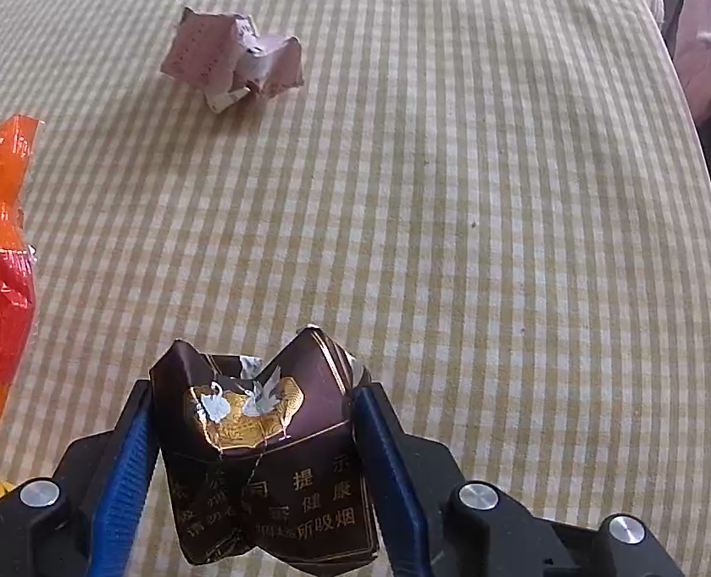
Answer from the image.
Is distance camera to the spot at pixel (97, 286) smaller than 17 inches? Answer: yes
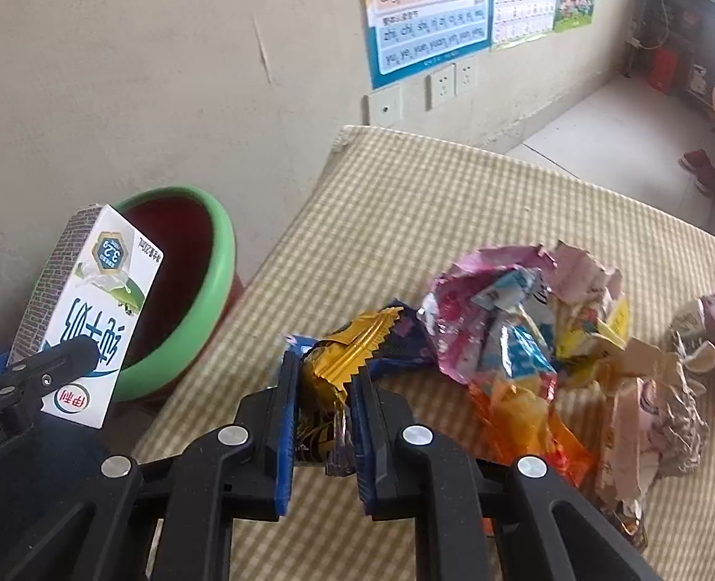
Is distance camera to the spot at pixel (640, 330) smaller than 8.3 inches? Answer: no
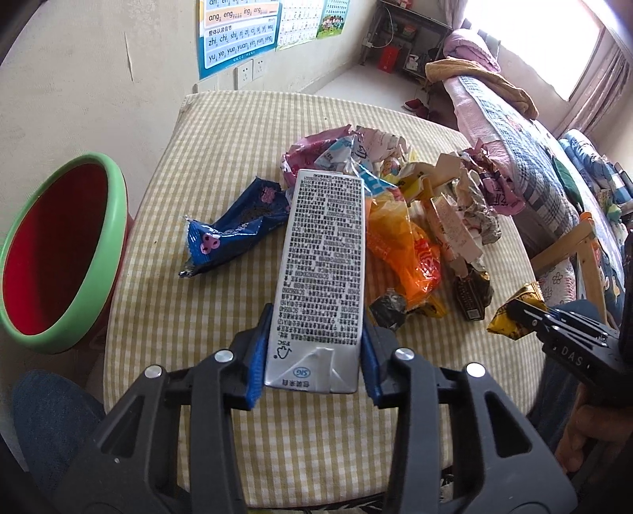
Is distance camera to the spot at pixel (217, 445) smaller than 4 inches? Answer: yes
